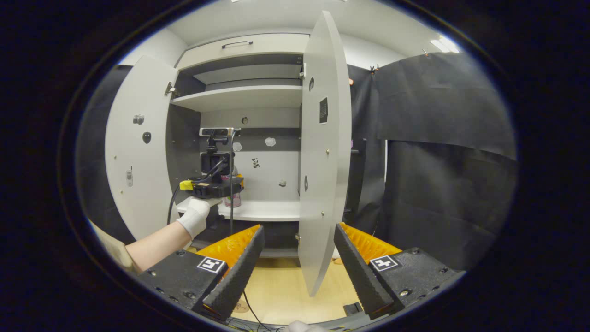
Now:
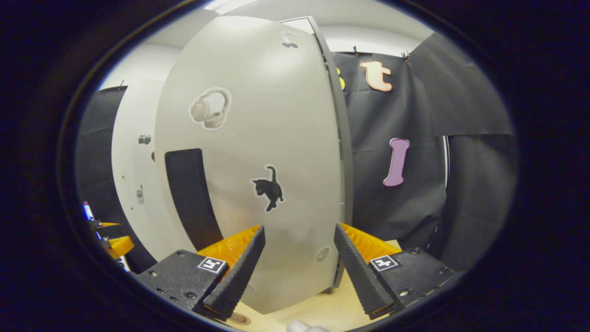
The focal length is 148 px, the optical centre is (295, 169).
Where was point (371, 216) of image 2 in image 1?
hidden
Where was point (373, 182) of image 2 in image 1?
hidden
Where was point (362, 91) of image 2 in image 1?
hidden
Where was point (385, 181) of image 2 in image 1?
hidden
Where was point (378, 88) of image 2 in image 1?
hidden
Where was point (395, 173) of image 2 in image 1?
hidden
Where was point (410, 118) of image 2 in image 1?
[359, 122]
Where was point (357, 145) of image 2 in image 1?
hidden
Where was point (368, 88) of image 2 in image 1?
hidden
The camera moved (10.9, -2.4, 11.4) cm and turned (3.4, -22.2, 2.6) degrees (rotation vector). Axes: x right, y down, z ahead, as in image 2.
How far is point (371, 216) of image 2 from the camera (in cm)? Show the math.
Match in image 1: hidden, so can't triangulate
Estimated depth ~ 79.0 cm
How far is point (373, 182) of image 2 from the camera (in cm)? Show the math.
Match in image 1: hidden, so can't triangulate
Estimated depth ~ 75.3 cm
